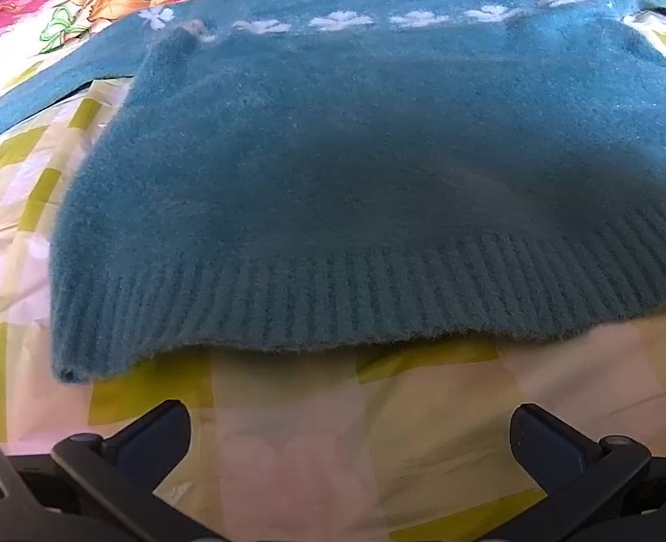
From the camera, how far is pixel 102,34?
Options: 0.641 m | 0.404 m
0.404 m
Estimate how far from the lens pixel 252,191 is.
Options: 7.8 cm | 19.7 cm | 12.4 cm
19.7 cm
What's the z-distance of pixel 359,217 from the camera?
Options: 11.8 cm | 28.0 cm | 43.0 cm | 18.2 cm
18.2 cm
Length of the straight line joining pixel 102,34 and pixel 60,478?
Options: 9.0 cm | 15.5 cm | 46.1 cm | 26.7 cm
46.1 cm
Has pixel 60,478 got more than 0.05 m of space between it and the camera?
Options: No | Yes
Yes
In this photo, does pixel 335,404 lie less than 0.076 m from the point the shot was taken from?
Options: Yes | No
No
